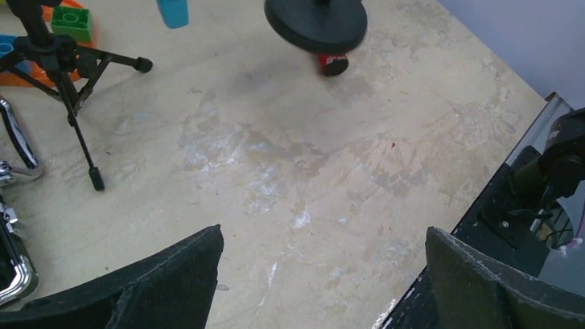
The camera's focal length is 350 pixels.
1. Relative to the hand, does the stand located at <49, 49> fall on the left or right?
Left.
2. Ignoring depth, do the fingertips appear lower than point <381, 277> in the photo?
No.
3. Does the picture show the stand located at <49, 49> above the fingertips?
Yes.
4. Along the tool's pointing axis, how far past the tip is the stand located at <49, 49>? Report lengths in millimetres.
~182 mm.
